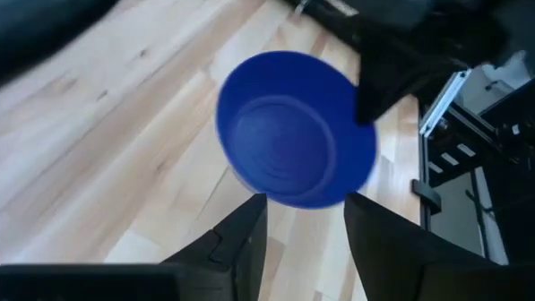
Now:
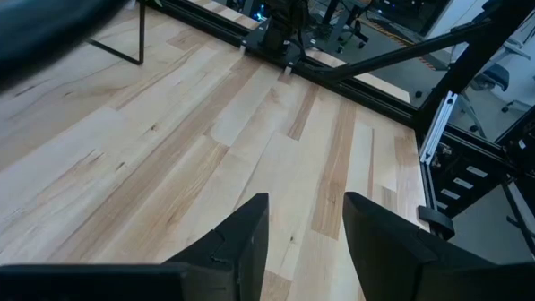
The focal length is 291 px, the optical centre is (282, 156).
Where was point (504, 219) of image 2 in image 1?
[464, 193]
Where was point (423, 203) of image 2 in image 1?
[417, 177]
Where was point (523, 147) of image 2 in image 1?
[516, 133]
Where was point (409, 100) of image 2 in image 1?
hidden
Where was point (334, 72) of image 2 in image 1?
[347, 19]
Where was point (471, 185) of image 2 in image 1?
[457, 162]
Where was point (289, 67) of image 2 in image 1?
[300, 6]
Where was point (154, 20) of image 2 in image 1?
out of view
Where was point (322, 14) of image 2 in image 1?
out of view
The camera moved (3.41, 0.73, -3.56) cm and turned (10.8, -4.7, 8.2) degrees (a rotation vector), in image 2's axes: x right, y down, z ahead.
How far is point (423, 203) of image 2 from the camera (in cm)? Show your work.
Match in image 1: (417, 177)
Lens distortion: small
Without the rotation = (417, 177) rotated by (-10.8, 4.7, -8.2) degrees = (457, 213)
Parallax in x = 457 - 423 = 34 px
Pixels from centre = 457 - 282 = 175 px
Depth = (focal length * move right - pixels from centre * move ahead) / parallax = (291 * 3.41 - 175 * (-3.56)) / 34 = (992.31 - (-623)) / 34 = 1615.31 / 34 = 47.5 cm
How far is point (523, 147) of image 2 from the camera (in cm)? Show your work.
Match in image 1: (516, 133)
Lens distortion: small
Without the rotation = (516, 133) rotated by (-10.8, 4.7, -8.2) degrees = (554, 151)
Parallax in x = 554 - 523 = 31 px
Pixels from centre = 554 - 282 = 272 px
Depth = (focal length * move right - pixels from centre * move ahead) / parallax = (291 * 3.41 - 272 * (-3.56)) / 31 = (992.31 - (-968.32)) / 31 = 1960.63 / 31 = 63.2 cm
